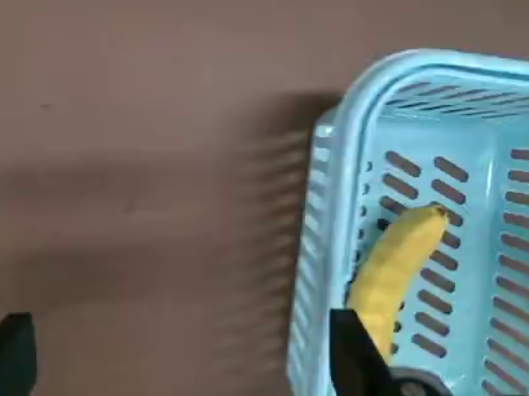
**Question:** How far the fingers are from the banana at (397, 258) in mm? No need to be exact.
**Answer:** Approximately 246 mm.

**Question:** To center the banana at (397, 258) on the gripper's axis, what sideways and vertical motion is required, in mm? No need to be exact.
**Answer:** Right: 139 mm, down: 54 mm.

